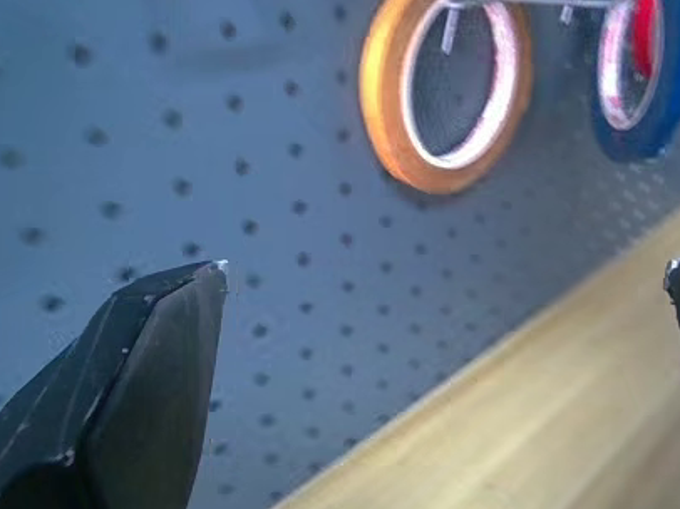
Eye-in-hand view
From the yellow tape roll near (449, 72) to the spot at (221, 57) it is 11.6 centimeters.
Depth-wise, the spot at (437, 365) exceeds the yellow tape roll near (449, 72) by 9.3 centimeters.
Of the spot at (111, 347) and the spot at (314, 395), the lower depth value goes to the spot at (111, 347).
The spot at (437, 365) lies at a distance from the spot at (314, 395) of about 9.5 centimeters.
Of the two, the spot at (221, 57) and the spot at (521, 72), the one nearest the camera is the spot at (221, 57).
